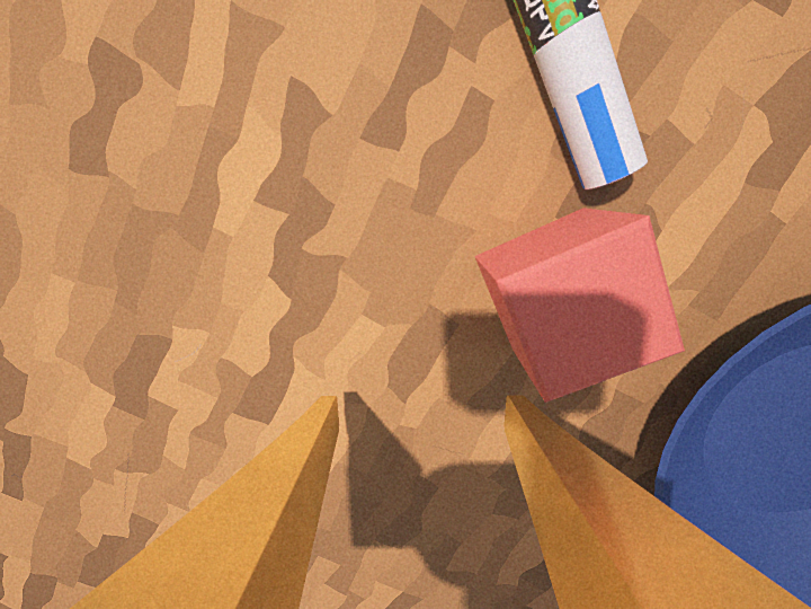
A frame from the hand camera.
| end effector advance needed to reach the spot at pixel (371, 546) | 1.4 centimeters |
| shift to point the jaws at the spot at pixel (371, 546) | 2.2 centimeters left, 8.5 centimeters down |
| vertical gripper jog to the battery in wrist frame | 10.5 centimeters up |
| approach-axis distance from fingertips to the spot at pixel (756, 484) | 0.9 centimeters |
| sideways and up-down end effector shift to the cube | 4.0 centimeters right, 5.1 centimeters up |
